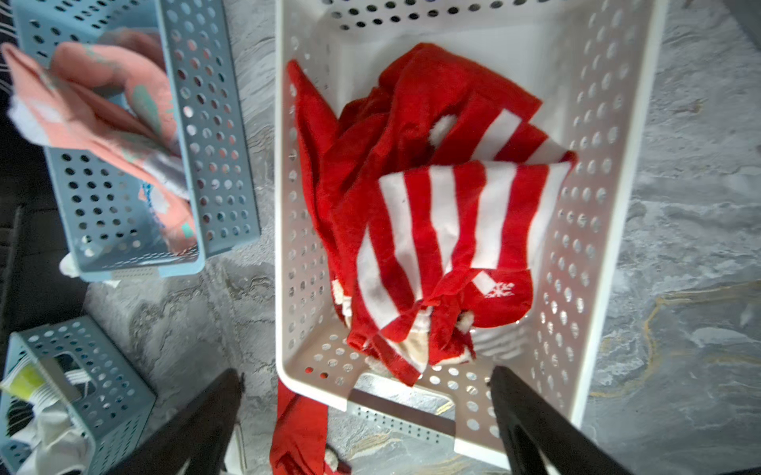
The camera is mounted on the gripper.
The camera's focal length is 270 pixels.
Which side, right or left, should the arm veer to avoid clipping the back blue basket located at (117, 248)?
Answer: right
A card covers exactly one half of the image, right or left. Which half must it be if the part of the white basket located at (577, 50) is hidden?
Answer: right
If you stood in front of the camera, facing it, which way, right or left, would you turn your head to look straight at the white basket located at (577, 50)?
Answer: left
